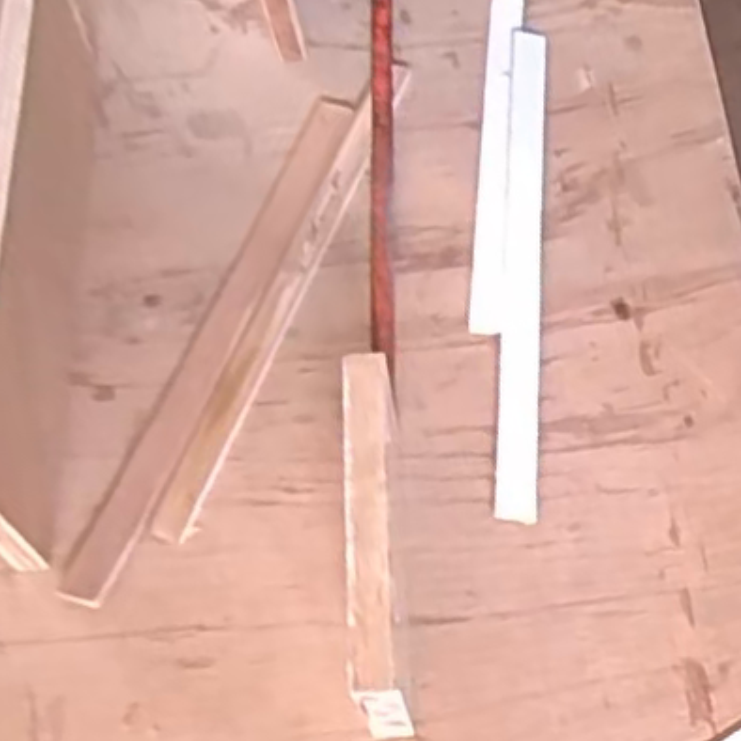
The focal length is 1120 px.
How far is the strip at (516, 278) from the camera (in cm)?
61.2
